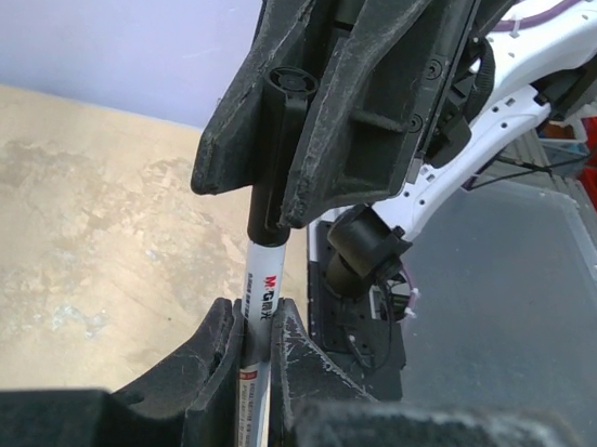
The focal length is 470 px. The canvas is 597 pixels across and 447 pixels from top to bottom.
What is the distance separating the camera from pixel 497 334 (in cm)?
66.8

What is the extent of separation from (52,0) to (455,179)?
57.5 cm

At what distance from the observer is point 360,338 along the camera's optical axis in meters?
0.585

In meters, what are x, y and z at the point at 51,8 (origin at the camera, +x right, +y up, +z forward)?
(-0.340, 0.296, 0.629)

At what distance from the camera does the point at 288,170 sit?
0.333 feet

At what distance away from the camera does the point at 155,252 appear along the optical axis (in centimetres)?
58.2

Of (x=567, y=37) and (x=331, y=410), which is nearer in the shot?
(x=331, y=410)

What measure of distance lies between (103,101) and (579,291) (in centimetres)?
83.9

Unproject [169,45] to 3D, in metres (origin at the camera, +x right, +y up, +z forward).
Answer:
(-0.189, 0.259, 0.677)

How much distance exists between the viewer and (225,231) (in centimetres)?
63.7

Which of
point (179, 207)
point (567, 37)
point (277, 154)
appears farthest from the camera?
point (179, 207)

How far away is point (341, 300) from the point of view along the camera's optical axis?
606 millimetres

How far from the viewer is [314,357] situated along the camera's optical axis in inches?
3.78

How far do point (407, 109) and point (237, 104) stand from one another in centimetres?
7.2

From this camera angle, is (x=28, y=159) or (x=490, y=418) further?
(x=28, y=159)

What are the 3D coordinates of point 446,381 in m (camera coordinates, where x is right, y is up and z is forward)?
(0.188, -0.201, 0.595)

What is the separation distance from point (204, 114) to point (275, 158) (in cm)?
70.2

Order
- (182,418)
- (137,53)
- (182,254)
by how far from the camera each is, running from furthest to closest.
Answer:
(137,53) → (182,254) → (182,418)

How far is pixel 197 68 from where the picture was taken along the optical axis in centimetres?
70.4

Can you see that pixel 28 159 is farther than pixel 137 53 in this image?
No

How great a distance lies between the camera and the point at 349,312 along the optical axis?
1.975ft

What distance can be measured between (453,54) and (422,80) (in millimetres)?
20

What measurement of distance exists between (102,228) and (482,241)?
58.8 centimetres
